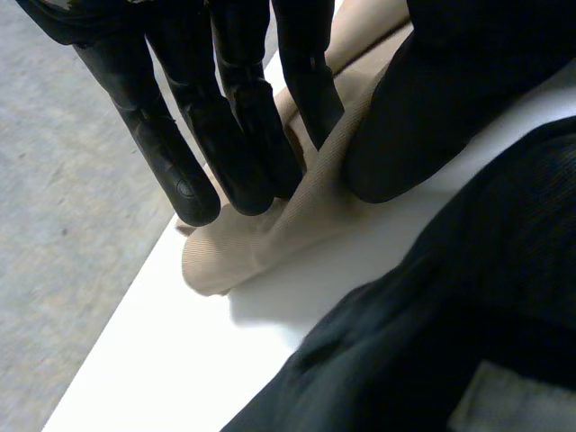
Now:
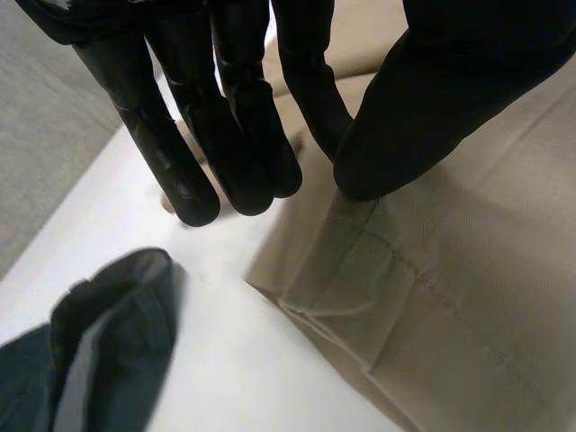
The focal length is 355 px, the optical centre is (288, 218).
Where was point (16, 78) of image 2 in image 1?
[96, 85]
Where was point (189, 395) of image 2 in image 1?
out of view
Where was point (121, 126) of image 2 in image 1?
hidden
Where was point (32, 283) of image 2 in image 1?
[121, 364]
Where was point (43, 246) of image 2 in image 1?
[134, 305]
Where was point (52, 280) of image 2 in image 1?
[152, 355]
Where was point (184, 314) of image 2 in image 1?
out of view
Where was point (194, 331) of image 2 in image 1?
out of view
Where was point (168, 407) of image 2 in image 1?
out of view
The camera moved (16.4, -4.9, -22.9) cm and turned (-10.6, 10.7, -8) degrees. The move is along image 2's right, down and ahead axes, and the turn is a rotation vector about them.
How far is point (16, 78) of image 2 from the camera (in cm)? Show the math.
Same point in image 1: (96, 85)
Lens distortion: small
With the camera's turn undone = (96, 85) rotated by (10.6, -10.7, 8) degrees = (3, -61)
Shift in y = -61 − 78 = -139 px
Pixels from centre = -61 − 218 = -279 px
Depth = (focal length × move down − pixels from centre × move ahead) / shift = (355 × (-4.9) − (-279) × (-22.9)) / (-139) = (-1739.5 − 6389.1) / (-139) = -8128.6 / (-139) = 58.5 cm
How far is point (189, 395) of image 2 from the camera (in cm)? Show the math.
Same point in image 1: out of view, so can't triangulate
Depth by eye ≈ 22.7 cm
